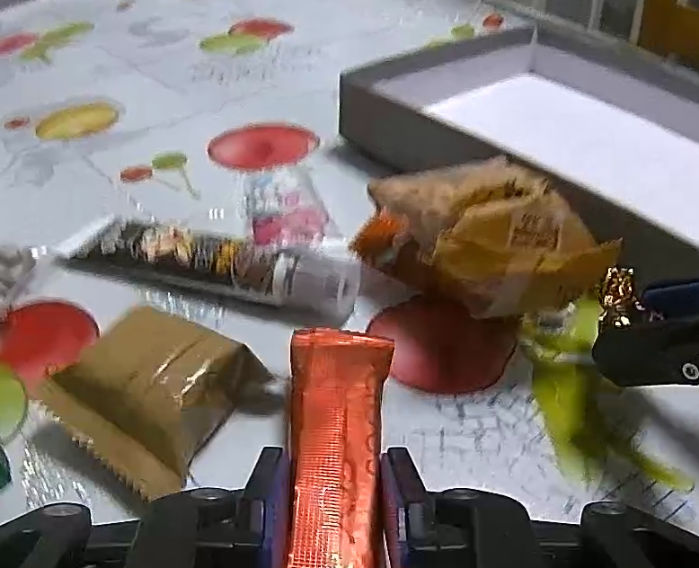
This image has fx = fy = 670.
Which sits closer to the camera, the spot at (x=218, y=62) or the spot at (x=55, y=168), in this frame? spot at (x=55, y=168)
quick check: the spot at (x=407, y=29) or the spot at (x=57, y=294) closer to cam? spot at (x=57, y=294)
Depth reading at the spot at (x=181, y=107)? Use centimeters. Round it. 41
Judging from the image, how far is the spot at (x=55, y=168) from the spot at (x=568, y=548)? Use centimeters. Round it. 34
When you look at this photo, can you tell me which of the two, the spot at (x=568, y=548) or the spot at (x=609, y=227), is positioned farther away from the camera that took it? spot at (x=609, y=227)
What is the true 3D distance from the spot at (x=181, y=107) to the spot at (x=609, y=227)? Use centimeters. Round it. 27
